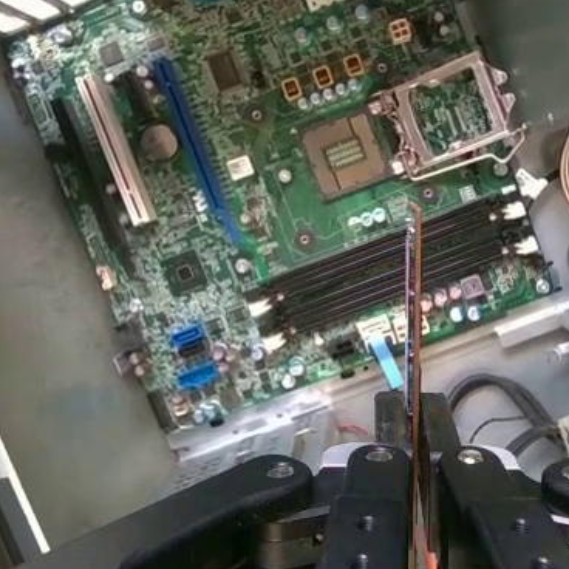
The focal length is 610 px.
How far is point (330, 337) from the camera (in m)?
0.354
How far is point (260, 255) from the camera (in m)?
0.350
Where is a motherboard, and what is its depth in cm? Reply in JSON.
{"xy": [246, 135], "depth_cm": 34.4}
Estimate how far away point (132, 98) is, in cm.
34.0
